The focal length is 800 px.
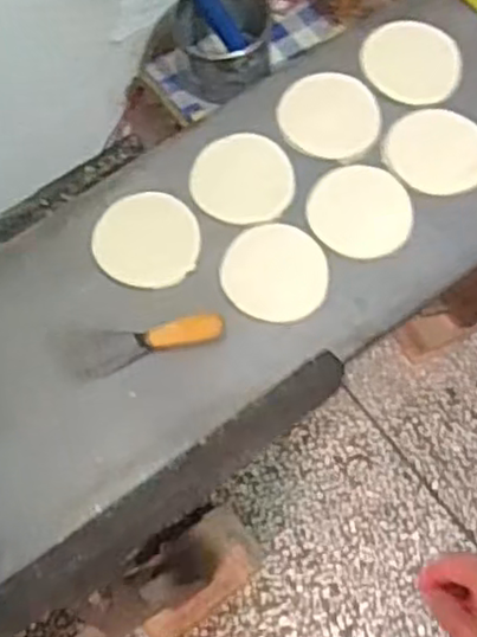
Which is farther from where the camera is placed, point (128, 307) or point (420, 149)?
point (420, 149)

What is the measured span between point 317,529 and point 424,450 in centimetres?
25.5

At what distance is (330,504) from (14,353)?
757 mm

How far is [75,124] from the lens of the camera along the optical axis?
3.995ft

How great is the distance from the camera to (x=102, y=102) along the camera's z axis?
48.44 inches

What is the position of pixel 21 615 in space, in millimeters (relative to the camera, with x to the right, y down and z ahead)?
(-213, 291, 755)

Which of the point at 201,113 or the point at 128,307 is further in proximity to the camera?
the point at 201,113

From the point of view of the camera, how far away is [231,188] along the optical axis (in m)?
0.947

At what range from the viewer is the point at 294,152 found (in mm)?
968

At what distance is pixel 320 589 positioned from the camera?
4.389ft

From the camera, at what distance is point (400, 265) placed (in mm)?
916

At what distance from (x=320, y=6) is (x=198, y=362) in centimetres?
53.3

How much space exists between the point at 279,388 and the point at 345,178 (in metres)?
0.272

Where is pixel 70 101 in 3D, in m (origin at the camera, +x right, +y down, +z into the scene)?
(-0.240, -0.303, 1.205)

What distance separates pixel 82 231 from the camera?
36.41 inches

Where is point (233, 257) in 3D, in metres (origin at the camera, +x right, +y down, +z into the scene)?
(-0.005, -0.065, 0.917)

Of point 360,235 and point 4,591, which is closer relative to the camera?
point 4,591

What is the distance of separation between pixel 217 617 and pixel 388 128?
2.726 feet

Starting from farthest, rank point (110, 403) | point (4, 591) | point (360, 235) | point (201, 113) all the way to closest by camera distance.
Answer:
point (201, 113) → point (360, 235) → point (110, 403) → point (4, 591)

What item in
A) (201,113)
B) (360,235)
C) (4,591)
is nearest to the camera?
(4,591)

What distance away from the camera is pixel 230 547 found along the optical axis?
1254 millimetres

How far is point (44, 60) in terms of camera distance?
3.826 feet

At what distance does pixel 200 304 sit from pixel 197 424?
0.445ft
